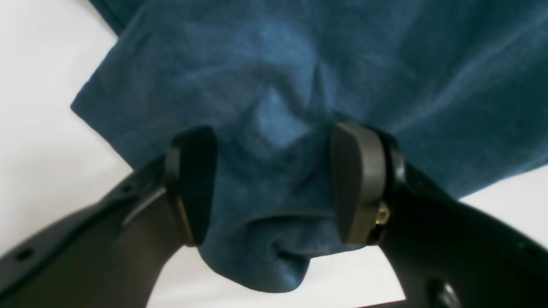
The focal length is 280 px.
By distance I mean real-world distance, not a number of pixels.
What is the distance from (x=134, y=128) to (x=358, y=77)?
0.345ft

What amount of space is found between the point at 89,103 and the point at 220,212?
8.2cm

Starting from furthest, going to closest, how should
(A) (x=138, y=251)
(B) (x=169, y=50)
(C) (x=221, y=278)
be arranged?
1. (C) (x=221, y=278)
2. (B) (x=169, y=50)
3. (A) (x=138, y=251)

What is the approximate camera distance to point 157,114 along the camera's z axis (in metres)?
0.129

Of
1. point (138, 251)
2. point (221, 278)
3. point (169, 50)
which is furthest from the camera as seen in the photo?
point (221, 278)

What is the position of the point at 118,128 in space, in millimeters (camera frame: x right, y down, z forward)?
(-76, -12, 139)

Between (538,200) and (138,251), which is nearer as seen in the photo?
(138,251)

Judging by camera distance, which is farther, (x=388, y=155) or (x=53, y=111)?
(x=53, y=111)

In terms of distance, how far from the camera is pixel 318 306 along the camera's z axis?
0.532ft

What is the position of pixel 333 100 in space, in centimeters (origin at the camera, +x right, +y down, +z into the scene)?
(2.5, -2.2, 11.9)

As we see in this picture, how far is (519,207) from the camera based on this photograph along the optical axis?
0.121 m

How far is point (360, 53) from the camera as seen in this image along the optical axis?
4.39 inches

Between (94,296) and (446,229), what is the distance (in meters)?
0.085

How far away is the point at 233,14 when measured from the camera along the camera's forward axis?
0.370ft

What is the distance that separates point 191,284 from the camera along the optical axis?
0.579 ft

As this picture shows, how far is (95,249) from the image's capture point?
6.6cm

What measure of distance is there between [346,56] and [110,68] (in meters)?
0.102

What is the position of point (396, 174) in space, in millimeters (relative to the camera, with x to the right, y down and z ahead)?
(34, 6, 78)

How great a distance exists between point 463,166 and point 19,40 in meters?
0.210

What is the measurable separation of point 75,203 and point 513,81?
0.730ft

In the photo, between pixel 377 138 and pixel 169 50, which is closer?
pixel 377 138

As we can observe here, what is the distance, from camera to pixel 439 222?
67mm

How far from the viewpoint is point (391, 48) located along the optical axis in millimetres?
109
